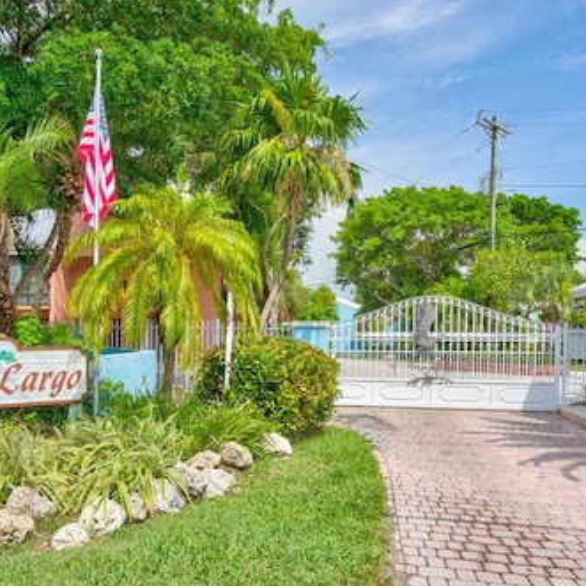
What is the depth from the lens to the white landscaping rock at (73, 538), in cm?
404.7
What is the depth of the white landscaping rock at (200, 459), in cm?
564.1
